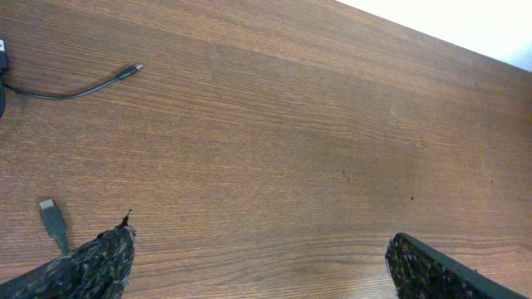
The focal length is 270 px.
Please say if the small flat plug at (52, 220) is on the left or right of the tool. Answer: Should be left.
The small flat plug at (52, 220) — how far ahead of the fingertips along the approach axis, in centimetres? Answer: 10.0 cm more.
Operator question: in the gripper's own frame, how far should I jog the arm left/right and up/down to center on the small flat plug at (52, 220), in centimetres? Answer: The gripper should go 17.5 cm to the left and 7.6 cm down.
